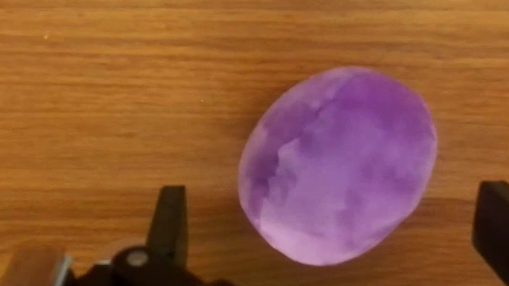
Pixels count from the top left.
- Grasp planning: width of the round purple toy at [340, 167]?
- Approximately 7.0 cm.
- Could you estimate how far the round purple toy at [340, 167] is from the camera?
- Approximately 17.1 cm.
